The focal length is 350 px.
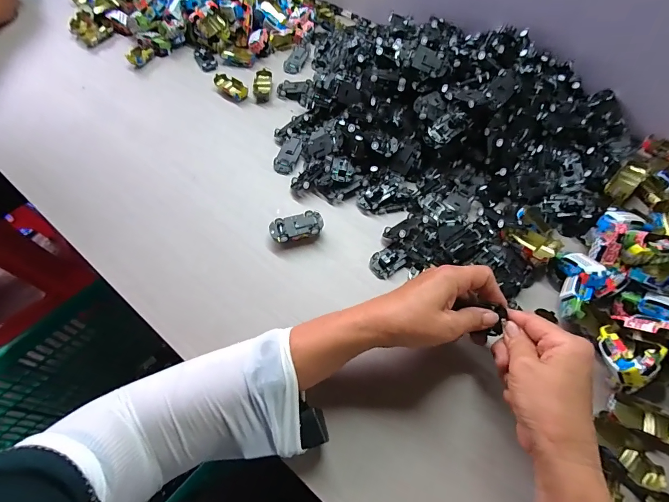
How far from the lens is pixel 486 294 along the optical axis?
1.074 feet

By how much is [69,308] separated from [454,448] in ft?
2.490

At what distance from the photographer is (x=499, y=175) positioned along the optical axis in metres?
0.460

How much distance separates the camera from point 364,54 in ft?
1.616

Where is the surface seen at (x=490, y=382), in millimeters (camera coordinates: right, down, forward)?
(150, 126, 341)

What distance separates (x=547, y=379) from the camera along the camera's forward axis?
0.259m

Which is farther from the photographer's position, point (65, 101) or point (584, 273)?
point (65, 101)

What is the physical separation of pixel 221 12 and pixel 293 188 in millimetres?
396

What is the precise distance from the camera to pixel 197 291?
0.387 meters

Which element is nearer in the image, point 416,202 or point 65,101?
point 416,202

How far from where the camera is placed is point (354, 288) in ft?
1.313

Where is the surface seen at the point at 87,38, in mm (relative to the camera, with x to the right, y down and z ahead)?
(-434, -374, 623)

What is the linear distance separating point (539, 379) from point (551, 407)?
19 millimetres

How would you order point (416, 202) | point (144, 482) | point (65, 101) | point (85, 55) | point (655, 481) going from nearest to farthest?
point (144, 482), point (655, 481), point (416, 202), point (65, 101), point (85, 55)

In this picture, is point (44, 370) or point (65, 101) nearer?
point (65, 101)

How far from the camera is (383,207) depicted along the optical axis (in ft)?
1.482

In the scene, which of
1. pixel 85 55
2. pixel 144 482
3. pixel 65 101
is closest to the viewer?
pixel 144 482

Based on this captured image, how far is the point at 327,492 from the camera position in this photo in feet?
0.990

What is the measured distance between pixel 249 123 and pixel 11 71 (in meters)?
0.412

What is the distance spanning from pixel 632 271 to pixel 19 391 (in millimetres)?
1082

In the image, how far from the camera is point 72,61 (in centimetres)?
59.3

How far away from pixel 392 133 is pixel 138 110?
0.376m

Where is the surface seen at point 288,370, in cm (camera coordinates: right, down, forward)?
(-3.7, 9.6, 28.5)
